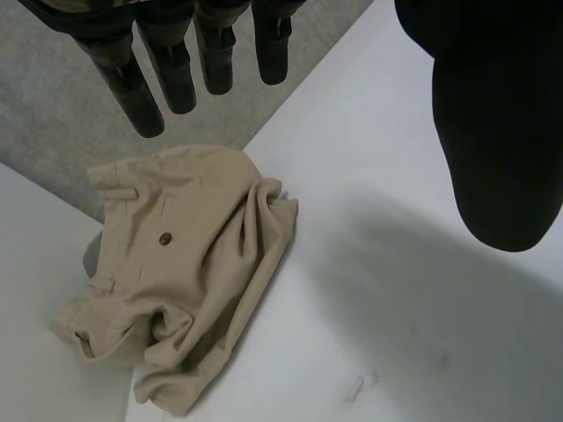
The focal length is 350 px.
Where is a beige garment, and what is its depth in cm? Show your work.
Location: (198, 229)
Endpoints: (108, 361), (219, 148)
Span in pixels = sqrt((219 - 108)^2 + (361 - 148)^2) = 240 px
True span ≈ 26.7 cm
Depth = focal length * true span / span in pixels = 350 * 26.7 / 240 = 38.9 cm
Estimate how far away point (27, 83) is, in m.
0.575
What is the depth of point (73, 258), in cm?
55.7
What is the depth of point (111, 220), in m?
0.445
